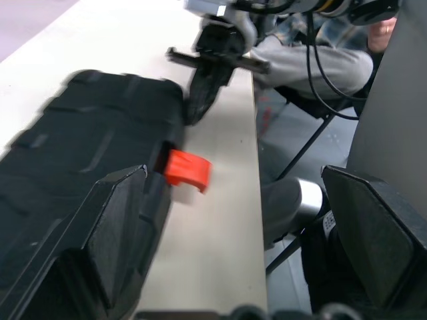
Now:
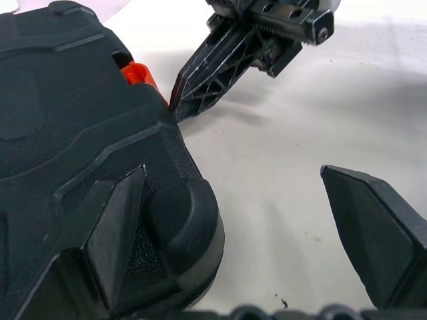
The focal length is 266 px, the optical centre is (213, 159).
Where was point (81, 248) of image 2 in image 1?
on the gripper
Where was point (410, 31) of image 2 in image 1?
[238, 81]
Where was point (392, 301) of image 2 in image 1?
on the gripper
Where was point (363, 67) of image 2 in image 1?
hidden
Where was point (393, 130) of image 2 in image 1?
[211, 152]
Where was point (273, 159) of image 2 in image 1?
hidden
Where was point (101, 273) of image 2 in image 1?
on the gripper
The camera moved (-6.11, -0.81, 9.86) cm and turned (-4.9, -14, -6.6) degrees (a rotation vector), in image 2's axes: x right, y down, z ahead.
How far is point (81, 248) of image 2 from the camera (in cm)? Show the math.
In image 1: it moves with the camera, so can't triangulate
Depth by eye ≈ 5.8 cm
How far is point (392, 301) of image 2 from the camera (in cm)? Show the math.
In image 1: it moves with the camera, so can't triangulate
Depth by eye ≈ 6.6 cm
